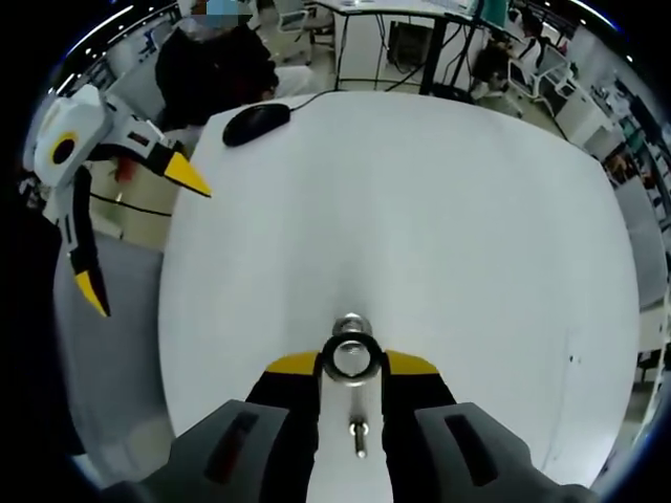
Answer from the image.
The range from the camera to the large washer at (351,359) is 19.2 centimeters.
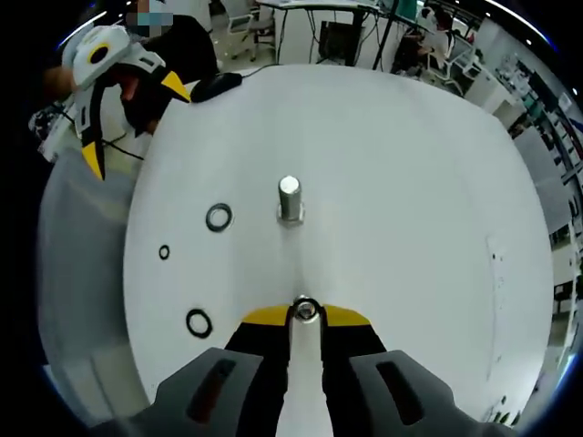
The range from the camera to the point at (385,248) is 20.0 centimeters.
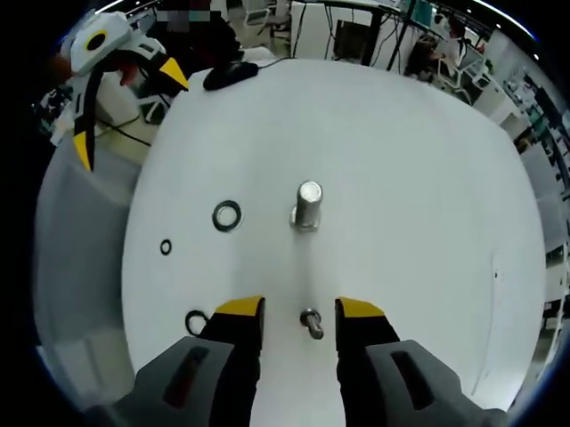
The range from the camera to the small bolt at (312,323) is 12.7 centimeters.
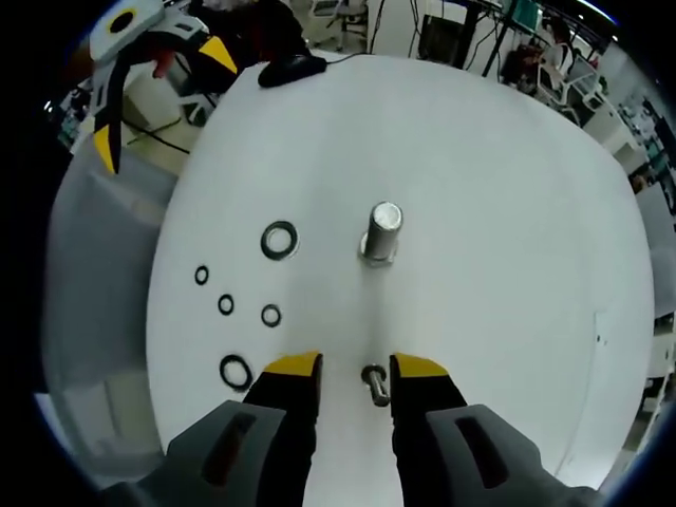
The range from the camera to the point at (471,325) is 16.1 centimeters.
